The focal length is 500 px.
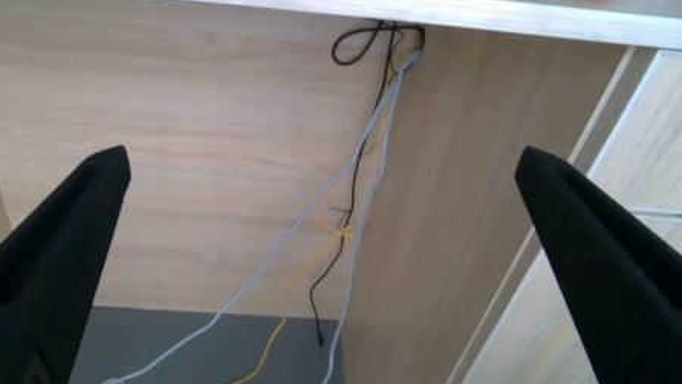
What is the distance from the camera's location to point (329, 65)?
808 millimetres

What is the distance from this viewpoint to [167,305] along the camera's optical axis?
1.134 m

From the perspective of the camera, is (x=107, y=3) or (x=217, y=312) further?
(x=217, y=312)

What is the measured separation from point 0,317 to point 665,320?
106mm

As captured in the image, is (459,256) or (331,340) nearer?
(459,256)

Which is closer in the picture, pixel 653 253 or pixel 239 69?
pixel 653 253

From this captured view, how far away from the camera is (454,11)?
0.993 ft

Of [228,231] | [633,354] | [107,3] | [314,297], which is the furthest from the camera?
[314,297]

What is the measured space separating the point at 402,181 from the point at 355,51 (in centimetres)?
22.0

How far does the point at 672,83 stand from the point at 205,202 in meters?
0.782

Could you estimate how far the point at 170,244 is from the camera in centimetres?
101.6

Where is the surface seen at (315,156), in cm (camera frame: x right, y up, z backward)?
(-5.1, 6.3, -91.3)

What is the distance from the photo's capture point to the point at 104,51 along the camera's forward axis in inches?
29.66

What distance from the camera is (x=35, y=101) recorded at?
2.604 ft

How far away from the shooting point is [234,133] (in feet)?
2.848

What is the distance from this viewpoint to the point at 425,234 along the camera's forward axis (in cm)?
68.0

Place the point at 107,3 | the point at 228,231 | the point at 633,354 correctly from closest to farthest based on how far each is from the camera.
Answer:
the point at 633,354 → the point at 107,3 → the point at 228,231

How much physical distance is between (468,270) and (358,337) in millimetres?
493

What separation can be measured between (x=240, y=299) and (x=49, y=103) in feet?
1.892

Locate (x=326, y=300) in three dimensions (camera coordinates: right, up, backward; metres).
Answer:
(-0.038, -0.244, -1.126)

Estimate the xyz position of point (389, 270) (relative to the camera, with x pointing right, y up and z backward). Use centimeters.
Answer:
(7.3, -12.7, -82.4)

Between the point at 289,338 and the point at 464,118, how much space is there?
0.722 m

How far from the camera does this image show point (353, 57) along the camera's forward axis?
2.633ft
